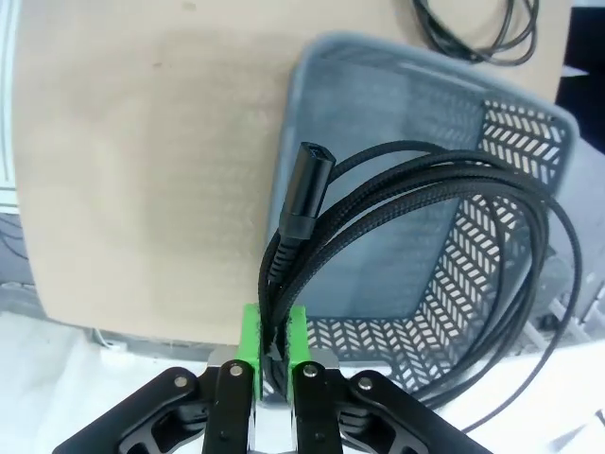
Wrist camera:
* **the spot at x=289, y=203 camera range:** 116 mm
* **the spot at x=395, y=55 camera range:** 168 mm
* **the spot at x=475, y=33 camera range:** 269 mm
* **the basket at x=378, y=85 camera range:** 285 mm
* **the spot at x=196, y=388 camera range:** 90 mm
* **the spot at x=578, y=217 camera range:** 1532 mm
